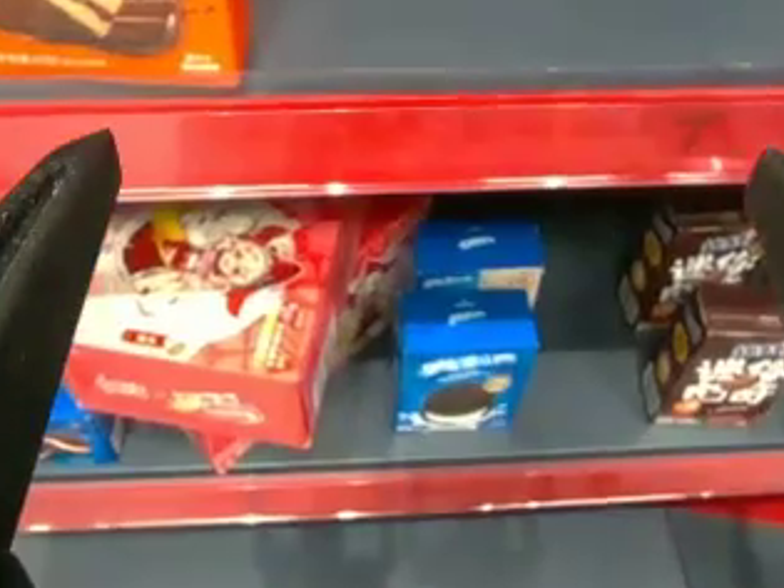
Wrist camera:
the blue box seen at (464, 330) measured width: 9.8 cm
